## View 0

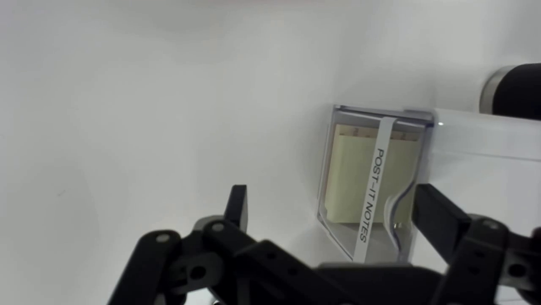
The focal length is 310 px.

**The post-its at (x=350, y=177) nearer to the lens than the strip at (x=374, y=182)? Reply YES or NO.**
NO.

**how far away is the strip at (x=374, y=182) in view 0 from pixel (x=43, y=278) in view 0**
11.1 inches.

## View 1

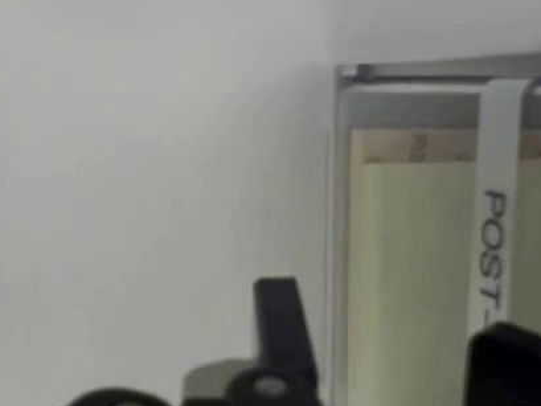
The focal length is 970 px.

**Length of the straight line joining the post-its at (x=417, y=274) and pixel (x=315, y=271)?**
1.7 inches.

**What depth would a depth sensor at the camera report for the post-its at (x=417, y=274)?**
9.5 inches.

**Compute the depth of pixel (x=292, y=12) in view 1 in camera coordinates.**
10.5 inches.

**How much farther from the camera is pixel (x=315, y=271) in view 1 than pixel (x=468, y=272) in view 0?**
7.7 inches.

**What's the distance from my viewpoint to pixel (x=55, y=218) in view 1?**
10.0 inches.

